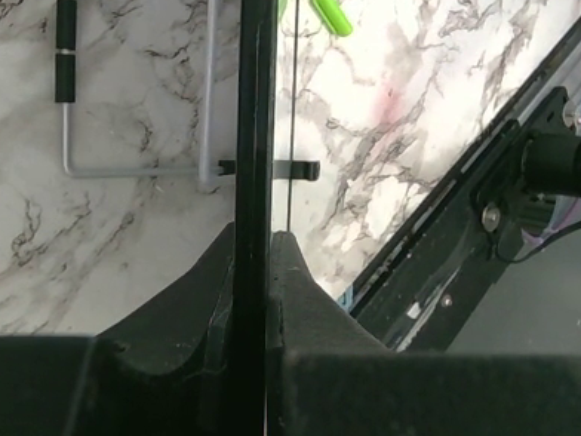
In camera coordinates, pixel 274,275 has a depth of 0.107 metres.
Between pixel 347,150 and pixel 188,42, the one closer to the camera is pixel 188,42.
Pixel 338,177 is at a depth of 0.450 metres.
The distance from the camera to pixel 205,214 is 0.377 metres.
